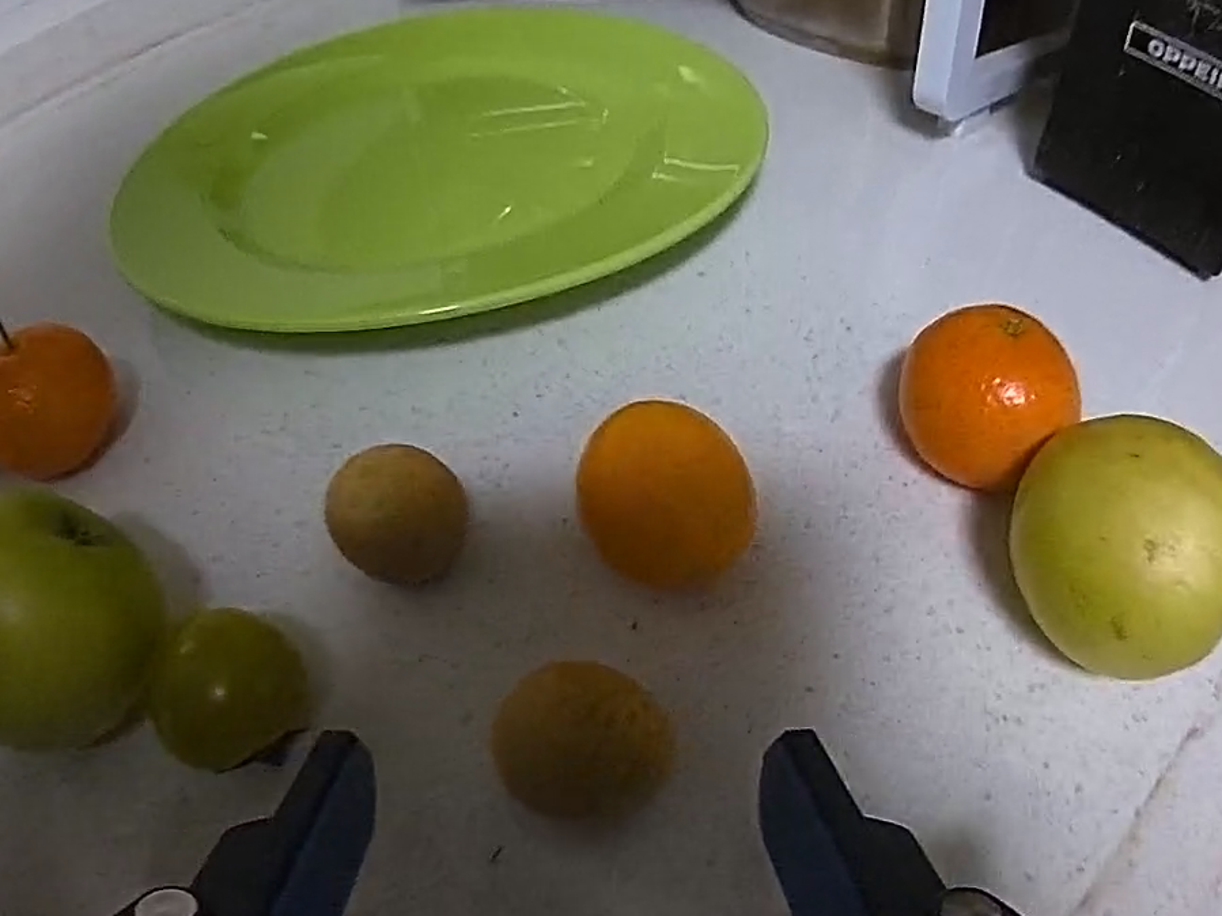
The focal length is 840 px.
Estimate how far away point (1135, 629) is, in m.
0.117
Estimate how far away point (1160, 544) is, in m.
0.113
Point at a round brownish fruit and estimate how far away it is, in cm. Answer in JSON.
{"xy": [583, 738], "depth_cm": 12.3}
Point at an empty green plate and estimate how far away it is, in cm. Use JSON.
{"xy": [230, 267], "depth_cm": 21.7}
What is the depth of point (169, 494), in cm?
18.4
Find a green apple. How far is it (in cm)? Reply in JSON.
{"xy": [42, 620], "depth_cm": 11.9}
